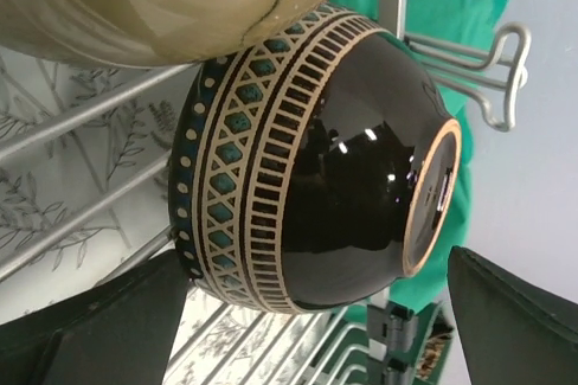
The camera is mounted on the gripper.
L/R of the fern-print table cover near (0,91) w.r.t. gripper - left
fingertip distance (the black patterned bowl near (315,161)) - 1.7 inches
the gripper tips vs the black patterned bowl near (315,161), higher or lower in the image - lower
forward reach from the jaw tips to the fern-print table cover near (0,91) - 0.8 inches
